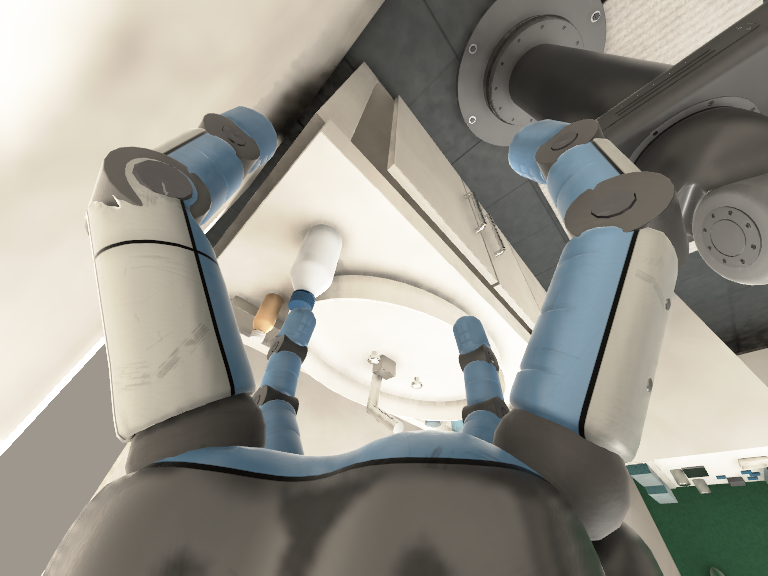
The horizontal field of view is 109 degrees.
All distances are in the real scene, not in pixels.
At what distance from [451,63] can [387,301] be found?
989mm

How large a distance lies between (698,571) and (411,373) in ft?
7.72

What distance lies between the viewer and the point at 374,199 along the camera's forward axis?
1.554 feet

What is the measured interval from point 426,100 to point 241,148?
4.053 ft

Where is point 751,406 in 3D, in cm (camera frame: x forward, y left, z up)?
(125.4, -168.1, -54.2)

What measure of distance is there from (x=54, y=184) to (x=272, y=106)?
44.0 centimetres

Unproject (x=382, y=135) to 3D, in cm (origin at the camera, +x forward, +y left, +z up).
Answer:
(112.9, 0.6, 62.8)

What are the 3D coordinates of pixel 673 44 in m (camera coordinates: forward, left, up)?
(0.918, -0.970, 0.816)

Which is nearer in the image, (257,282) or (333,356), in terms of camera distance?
(257,282)

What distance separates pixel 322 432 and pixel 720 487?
2527 mm

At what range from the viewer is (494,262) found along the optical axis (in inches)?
32.96

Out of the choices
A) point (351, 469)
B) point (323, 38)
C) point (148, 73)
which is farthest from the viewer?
point (323, 38)

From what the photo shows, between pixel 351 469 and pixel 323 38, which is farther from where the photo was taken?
pixel 323 38

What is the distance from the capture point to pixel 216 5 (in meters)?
0.15

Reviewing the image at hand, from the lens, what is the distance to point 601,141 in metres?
0.07

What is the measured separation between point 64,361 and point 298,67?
0.61 meters

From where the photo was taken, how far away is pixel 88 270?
25.9cm

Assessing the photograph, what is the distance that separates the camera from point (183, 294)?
47mm

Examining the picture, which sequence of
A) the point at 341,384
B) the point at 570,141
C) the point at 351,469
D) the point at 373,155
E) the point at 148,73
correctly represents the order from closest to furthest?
1. the point at 351,469
2. the point at 570,141
3. the point at 148,73
4. the point at 341,384
5. the point at 373,155

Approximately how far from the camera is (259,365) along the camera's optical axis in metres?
0.97

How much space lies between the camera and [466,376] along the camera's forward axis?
0.479 ft

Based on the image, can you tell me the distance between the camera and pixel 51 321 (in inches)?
10.48

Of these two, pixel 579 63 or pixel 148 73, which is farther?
pixel 579 63
